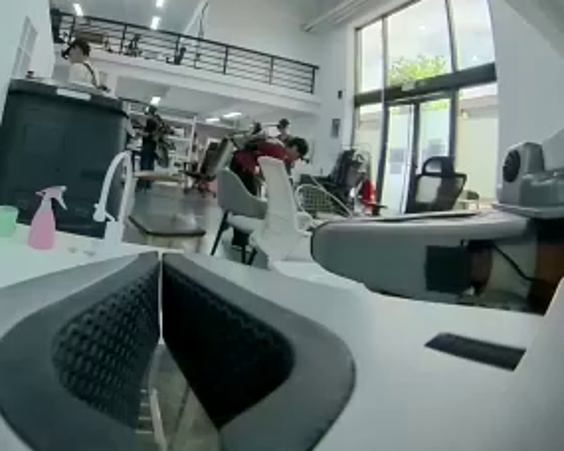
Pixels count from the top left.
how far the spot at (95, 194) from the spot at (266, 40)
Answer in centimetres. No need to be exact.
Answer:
656 centimetres.
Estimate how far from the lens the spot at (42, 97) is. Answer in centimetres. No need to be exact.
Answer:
77 centimetres.
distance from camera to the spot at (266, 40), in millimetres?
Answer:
6150 millimetres.
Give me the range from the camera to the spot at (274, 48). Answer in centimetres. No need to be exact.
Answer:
630 centimetres.
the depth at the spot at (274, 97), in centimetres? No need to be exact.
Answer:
658 centimetres.
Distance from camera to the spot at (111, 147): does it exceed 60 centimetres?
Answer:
Yep.
